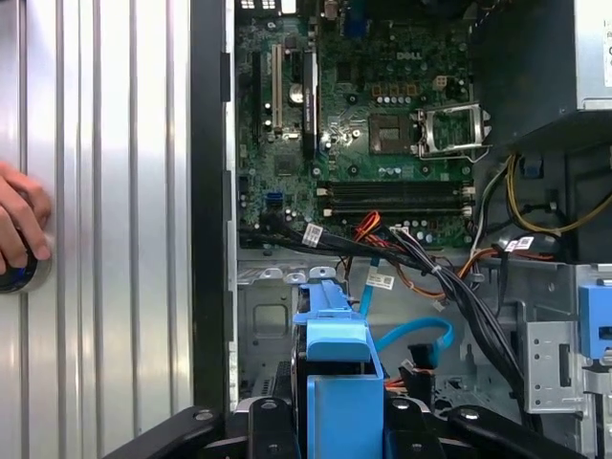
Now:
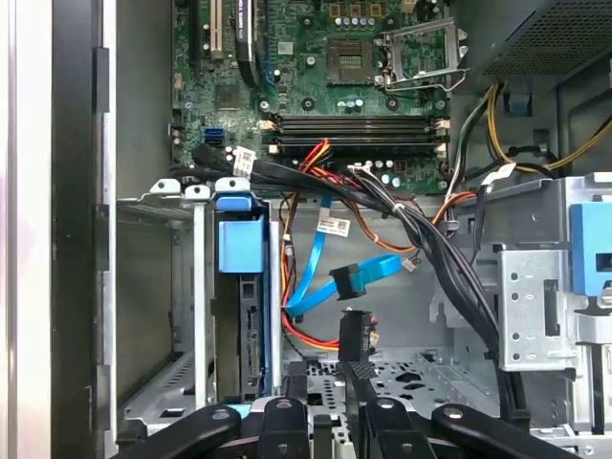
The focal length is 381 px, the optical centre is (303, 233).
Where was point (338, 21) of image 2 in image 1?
[379, 99]
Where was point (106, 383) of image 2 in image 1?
hidden
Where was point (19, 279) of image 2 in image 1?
[104, 318]
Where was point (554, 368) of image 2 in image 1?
[566, 411]
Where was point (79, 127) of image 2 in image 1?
[212, 234]
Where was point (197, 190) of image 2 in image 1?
[295, 277]
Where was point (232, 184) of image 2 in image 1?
[322, 271]
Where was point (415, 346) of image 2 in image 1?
[443, 375]
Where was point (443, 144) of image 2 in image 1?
[469, 207]
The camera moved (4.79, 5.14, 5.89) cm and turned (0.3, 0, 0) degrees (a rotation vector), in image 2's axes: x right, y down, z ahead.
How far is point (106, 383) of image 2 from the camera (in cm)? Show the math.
In image 1: hidden, so can't triangulate
Depth by eye ~ 17.9 cm
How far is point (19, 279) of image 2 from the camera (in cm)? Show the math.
In image 1: (104, 318)
Lens distortion: small
Without the rotation = (104, 318) rotated by (-0.3, 0, 0) degrees = (104, 320)
Disparity in x = 104 - 19 = 85 px
Pixels from centre = 104 - 303 = -199 px
Depth = (focal length * move right - pixels from centre * move ahead) / disparity = (381 * 4.79 - (-199) * 5.89) / 85 = (1824.99 - (-1172.11)) / 85 = 2997.1 / 85 = 35.3 cm
